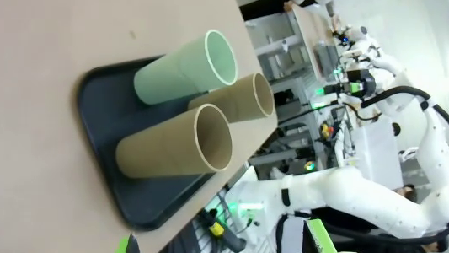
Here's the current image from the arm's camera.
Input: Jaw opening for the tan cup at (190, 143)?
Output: 7.0 cm
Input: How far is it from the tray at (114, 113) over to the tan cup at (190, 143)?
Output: 16.8 cm
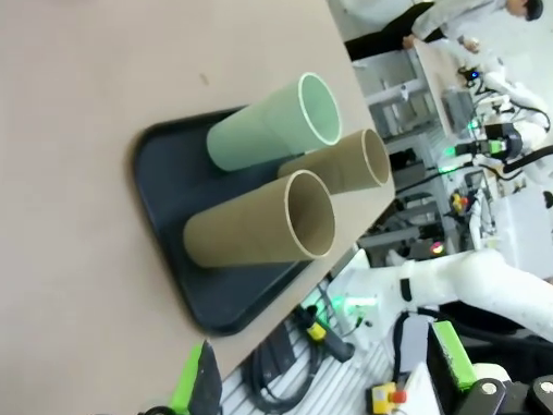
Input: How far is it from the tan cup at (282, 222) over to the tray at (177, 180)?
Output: 17.2 cm
